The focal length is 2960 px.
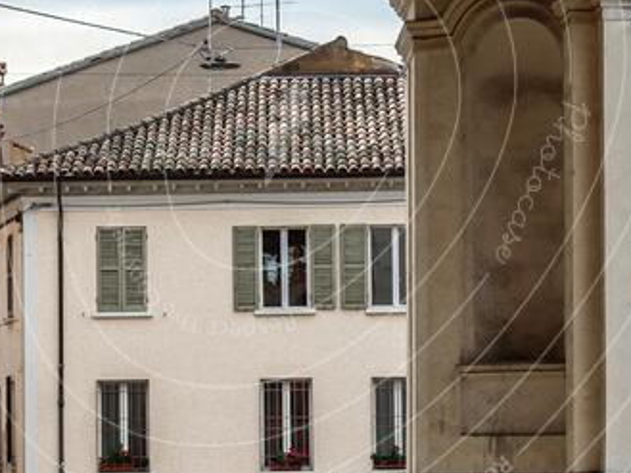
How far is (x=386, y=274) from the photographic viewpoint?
2375 inches

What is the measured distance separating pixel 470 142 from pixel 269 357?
31.4 meters

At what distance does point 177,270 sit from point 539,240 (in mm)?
32923

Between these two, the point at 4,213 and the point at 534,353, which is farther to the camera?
the point at 4,213

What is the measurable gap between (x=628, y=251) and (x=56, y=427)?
34.8 metres

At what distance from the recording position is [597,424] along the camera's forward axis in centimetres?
2695

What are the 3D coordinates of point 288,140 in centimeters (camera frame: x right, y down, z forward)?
(-55, -197, 6069)

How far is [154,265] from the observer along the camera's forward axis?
61.2 m

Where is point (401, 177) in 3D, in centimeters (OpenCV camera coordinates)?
(173, -119, 5926)

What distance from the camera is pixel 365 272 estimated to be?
6004 cm

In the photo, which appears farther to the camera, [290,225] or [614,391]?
[290,225]

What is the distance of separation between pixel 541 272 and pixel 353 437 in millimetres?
30231

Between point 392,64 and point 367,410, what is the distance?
982 cm

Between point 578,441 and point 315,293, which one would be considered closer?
point 578,441

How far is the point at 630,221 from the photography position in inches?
1030

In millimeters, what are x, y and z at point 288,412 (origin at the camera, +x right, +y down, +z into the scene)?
(-540, 3542, 59442)

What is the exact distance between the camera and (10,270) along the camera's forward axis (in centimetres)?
6330

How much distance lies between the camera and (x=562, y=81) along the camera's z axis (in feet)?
93.7

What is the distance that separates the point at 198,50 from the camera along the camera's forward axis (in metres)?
65.1

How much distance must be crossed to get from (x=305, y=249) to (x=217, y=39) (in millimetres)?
7589

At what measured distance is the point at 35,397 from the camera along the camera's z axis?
6063cm
